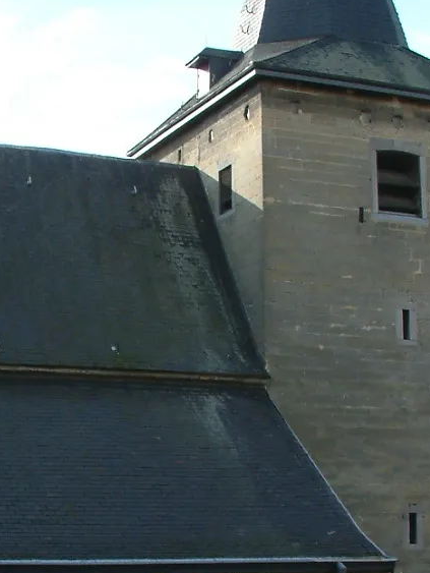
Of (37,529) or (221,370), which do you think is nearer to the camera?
(37,529)

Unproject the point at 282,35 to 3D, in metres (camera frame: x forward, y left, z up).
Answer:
(24.08, -1.26, 4.74)

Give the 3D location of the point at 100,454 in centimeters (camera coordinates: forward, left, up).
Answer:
(1848, 169, -247)

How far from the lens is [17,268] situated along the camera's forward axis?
21.1 m

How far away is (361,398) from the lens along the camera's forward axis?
71.0 feet

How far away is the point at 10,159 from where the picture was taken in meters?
22.7

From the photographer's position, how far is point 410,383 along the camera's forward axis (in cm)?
2209

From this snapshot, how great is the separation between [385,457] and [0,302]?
277 inches

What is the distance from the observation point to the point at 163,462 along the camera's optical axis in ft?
61.5

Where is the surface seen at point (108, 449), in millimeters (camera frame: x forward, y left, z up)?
(18641, 1585, -2415)

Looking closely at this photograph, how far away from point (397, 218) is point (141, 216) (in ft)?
15.1

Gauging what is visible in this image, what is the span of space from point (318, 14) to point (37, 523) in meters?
11.8

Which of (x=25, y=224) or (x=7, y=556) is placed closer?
(x=7, y=556)

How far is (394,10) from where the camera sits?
987 inches

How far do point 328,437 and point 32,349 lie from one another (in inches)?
206

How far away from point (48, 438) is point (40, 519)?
1.79 metres

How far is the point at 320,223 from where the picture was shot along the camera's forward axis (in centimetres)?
2212

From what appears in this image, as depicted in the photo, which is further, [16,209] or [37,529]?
[16,209]

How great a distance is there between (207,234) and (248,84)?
112 inches

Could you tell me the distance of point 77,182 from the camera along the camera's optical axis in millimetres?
22929

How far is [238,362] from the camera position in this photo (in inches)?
828
